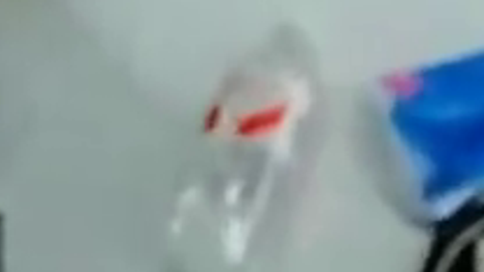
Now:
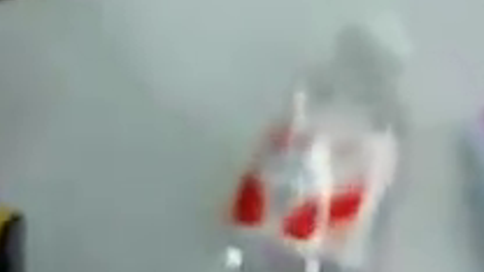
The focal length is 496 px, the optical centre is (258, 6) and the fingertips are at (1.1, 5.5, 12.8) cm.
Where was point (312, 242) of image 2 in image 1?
[256, 165]
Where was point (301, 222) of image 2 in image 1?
[248, 152]
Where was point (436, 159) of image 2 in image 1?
[345, 110]
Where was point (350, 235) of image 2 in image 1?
[283, 160]
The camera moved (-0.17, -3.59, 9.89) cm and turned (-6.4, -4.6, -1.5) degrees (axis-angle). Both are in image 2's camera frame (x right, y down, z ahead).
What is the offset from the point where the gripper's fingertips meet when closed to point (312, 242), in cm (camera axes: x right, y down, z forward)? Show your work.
Same point in image 1: (256, 165)
Lens distortion: too large to triangulate
Depth by eye ≈ 13.9 cm
Right of the camera ≈ 1.7 cm
Down from the camera ≈ 7.3 cm
Offset = (right, down, depth) - fingertips = (1.7, 7.3, 13.9) - (1.1, 5.5, 12.8) = (0.6, 1.8, 1.1) cm
If I closed now, would that point be between the fingertips? maybe
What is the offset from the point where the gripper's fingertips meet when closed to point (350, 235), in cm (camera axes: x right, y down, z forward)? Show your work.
Same point in image 1: (283, 160)
Lens distortion: too large to triangulate
Depth by eye ≈ 14.2 cm
Right of the camera ≈ 2.9 cm
Down from the camera ≈ 7.2 cm
Offset = (right, down, depth) - fingertips = (2.9, 7.2, 14.2) - (1.1, 5.5, 12.8) = (1.8, 1.7, 1.4) cm
If I closed now, would that point be between the fingertips? maybe
